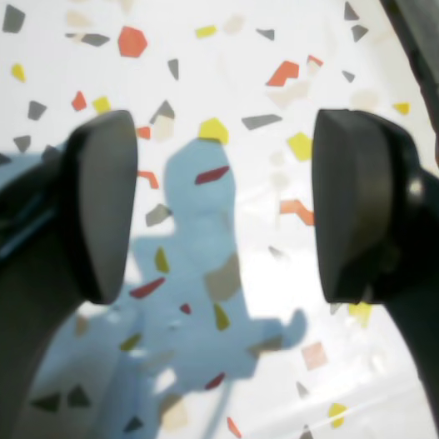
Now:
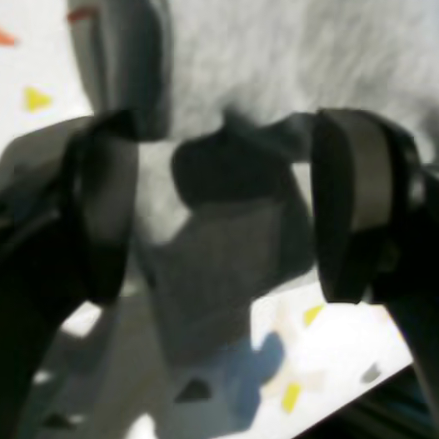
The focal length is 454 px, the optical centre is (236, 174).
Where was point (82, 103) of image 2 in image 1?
hidden
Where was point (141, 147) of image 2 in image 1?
hidden
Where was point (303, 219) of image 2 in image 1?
out of view
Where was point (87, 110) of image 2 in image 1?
hidden
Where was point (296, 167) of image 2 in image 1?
out of view
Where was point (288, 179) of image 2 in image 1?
out of view
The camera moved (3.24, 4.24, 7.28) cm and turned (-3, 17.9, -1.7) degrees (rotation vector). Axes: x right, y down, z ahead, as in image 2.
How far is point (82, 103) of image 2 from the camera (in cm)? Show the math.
Match in image 1: hidden, so can't triangulate
Depth ~ 11.7 cm
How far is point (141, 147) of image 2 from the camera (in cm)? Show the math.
Match in image 1: hidden, so can't triangulate
Depth ~ 12.0 cm
